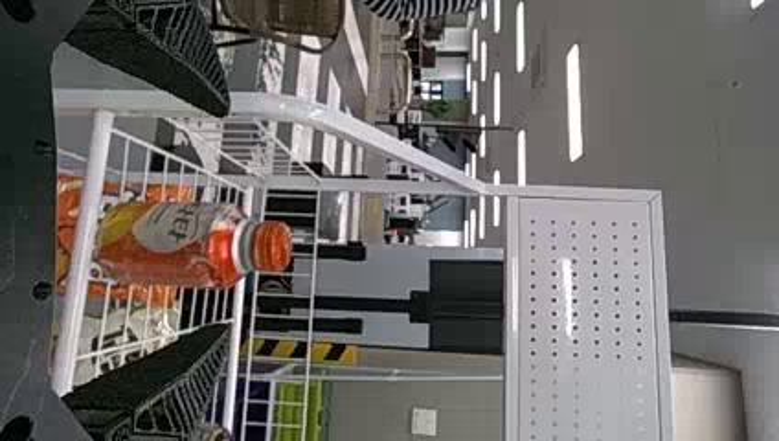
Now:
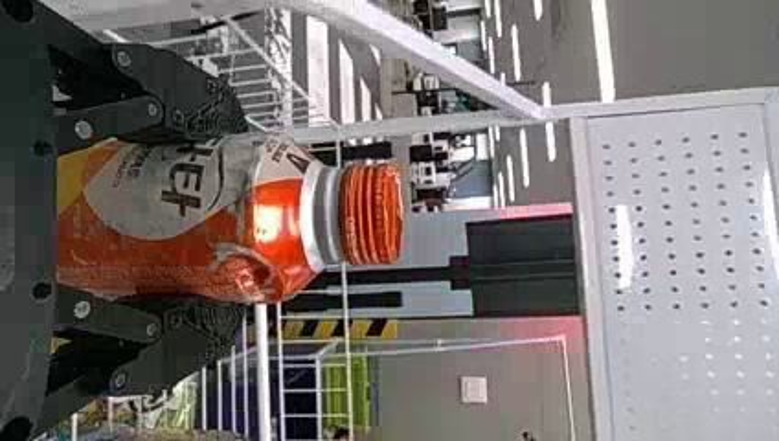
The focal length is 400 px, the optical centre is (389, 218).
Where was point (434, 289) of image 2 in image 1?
[393, 320]
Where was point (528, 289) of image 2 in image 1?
[481, 328]
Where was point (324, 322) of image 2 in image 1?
[286, 342]
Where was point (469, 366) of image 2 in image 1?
[421, 398]
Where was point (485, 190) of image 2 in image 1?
[457, 224]
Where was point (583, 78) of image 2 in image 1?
[554, 134]
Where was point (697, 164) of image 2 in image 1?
[599, 243]
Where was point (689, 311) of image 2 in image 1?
[585, 359]
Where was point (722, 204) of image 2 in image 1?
[616, 277]
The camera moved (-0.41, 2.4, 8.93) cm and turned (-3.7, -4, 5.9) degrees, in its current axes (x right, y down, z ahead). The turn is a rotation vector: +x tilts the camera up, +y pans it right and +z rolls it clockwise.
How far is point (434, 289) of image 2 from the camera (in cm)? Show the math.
Same point in image 1: (393, 320)
Lens distortion: small
Corrected for the turn = (393, 320) rotated by (3.7, 4, -5.9) degrees = (430, 291)
Disparity in x = 430 - 434 = -4 px, too small to triangulate
Depth by eye ≈ 185.1 cm
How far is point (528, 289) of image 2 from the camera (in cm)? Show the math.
Same point in image 1: (481, 328)
Lens distortion: small
Corrected for the turn = (481, 328) rotated by (3.7, 4, -5.9) degrees = (519, 291)
Disparity in x = 519 - 528 = -9 px, too small to triangulate
Depth by eye ≈ 135.9 cm
